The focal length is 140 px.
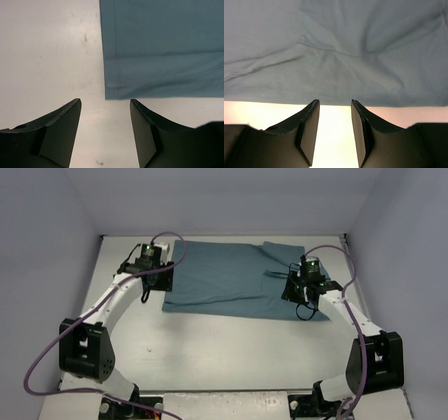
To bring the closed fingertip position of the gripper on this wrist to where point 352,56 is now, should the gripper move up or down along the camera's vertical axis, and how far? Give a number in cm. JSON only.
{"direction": "up", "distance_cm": 6.5}

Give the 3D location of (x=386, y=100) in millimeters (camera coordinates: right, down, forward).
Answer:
(87, 29, 231)

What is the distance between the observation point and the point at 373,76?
22.8cm

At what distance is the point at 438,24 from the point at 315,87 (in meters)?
0.214

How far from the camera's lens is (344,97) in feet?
0.816

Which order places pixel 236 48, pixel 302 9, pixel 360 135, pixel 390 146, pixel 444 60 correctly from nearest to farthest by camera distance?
pixel 390 146
pixel 360 135
pixel 444 60
pixel 302 9
pixel 236 48

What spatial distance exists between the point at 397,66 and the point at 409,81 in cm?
3.0

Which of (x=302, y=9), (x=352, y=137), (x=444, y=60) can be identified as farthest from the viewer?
(x=352, y=137)

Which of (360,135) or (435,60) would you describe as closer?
(360,135)

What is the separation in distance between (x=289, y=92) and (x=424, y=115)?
245 mm

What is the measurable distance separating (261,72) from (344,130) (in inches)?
8.04

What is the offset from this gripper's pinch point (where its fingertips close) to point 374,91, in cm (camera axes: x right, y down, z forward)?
(6.7, -0.7, 8.3)

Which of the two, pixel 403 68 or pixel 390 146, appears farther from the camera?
pixel 403 68

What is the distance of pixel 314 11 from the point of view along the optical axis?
232 millimetres

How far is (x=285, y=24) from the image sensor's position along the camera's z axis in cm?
25.1

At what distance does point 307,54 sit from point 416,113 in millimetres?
213

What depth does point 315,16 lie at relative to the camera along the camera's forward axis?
23.3 centimetres

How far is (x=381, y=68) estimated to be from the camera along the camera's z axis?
222mm

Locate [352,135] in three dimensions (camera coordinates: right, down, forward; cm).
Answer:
(3.4, 9.8, 26.1)

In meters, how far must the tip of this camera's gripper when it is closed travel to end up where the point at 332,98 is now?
0.106

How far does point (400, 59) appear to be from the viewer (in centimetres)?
21.2

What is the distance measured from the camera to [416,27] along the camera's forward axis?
0.198m

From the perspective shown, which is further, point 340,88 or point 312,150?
point 340,88

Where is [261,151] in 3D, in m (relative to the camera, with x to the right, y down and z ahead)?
(-0.022, 0.021, 0.042)

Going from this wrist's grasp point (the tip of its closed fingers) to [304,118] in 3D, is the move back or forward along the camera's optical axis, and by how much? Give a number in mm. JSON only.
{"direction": "back", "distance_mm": 58}

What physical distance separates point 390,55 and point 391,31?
0.120 feet

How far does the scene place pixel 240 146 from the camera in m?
0.033
